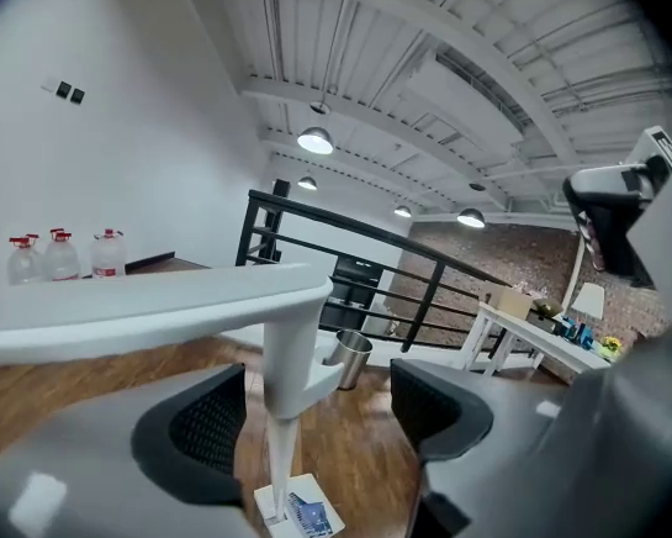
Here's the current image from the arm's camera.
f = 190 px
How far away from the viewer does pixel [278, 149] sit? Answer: About 5.03 m from the camera.
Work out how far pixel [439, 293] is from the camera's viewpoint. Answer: Roughly 5.05 m from the viewpoint.
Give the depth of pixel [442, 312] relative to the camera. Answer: Estimated at 4.65 m.
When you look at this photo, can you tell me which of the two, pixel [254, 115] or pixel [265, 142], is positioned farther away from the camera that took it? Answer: That's pixel [265, 142].
